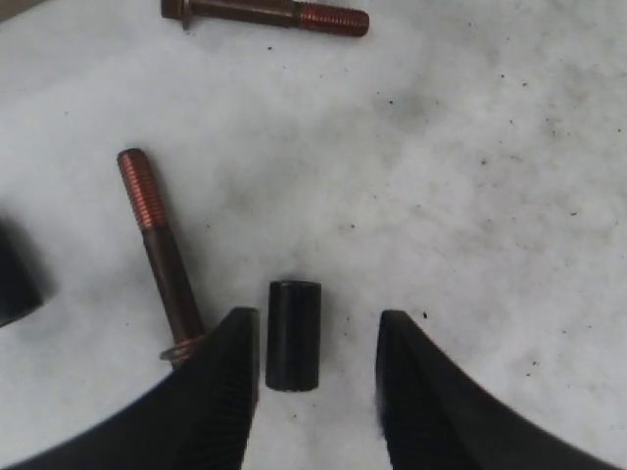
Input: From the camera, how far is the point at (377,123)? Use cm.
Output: 18.5 centimetres
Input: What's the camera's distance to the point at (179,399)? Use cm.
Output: 7.5 centimetres
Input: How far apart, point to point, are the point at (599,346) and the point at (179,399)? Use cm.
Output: 18.3 centimetres
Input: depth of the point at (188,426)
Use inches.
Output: 2.6 inches
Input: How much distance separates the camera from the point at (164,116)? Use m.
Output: 0.169 metres
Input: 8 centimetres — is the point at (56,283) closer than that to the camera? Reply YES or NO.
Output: NO
